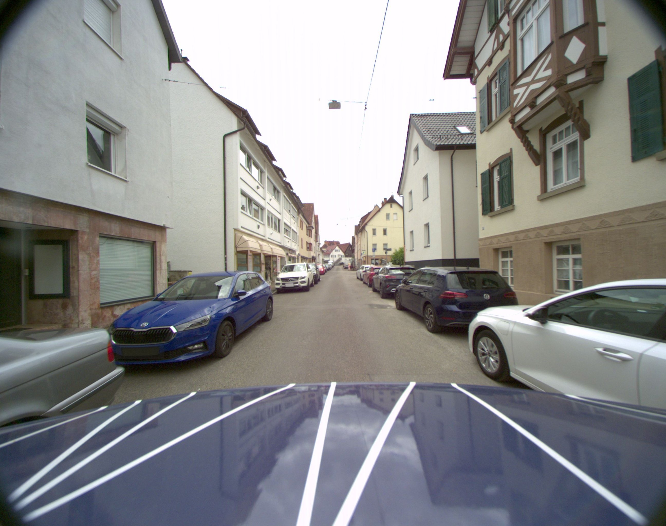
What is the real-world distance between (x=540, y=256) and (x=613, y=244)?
5.77 feet

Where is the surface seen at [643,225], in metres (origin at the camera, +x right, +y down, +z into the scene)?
(5.73, -0.74, 4.33)

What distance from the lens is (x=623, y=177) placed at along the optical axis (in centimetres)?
462

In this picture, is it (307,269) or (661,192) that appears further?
(307,269)

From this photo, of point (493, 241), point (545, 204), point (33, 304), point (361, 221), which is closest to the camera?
point (33, 304)

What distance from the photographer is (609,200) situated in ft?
15.9

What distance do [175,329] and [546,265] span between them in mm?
8751

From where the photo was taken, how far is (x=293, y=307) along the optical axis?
9.23m

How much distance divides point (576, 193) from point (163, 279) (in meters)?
11.6

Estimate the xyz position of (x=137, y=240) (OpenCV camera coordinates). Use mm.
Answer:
(-5653, -712, 6732)

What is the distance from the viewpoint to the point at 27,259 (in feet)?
16.3

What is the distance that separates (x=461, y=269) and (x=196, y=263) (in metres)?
14.2

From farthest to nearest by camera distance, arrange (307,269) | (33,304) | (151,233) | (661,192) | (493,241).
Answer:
(307,269), (493,241), (151,233), (33,304), (661,192)

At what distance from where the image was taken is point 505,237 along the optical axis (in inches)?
310

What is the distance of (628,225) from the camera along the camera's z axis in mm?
4547

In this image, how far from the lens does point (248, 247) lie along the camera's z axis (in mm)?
12755

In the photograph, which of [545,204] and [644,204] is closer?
[644,204]

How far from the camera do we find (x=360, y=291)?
13.8 meters

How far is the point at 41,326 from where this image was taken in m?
4.99

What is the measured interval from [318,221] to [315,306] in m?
58.6

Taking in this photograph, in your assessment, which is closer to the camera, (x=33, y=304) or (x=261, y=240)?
(x=33, y=304)

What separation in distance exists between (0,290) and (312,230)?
4750 cm

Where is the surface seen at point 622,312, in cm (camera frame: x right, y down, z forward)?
(219, 36, 178)
